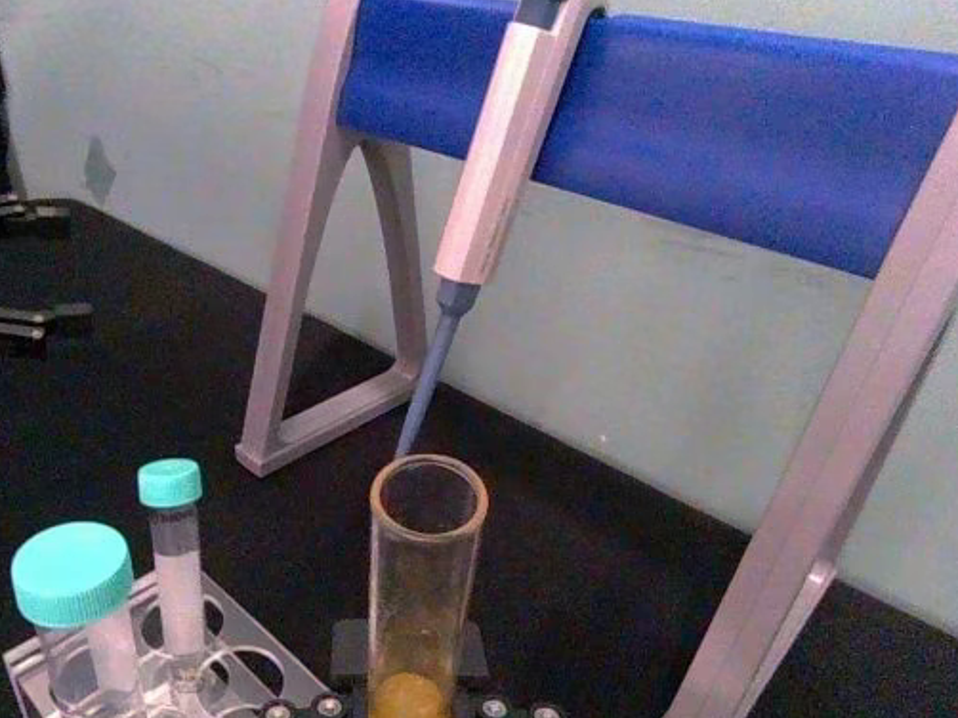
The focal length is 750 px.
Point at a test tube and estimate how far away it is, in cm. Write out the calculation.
Position in the image: (170, 482)
Edge pixels: (169, 459), (175, 688)
Size in pixels = sqrt((175 - 169)^2 + (688 - 459)^2) = 229 px
Actual size ≈ 8.2 cm
Depth = focal length * actual size / size in pixels = 750 * 8.2 / 229 = 26.9 cm
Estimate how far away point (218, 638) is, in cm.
27.2
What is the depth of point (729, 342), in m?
0.410
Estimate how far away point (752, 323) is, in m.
0.398
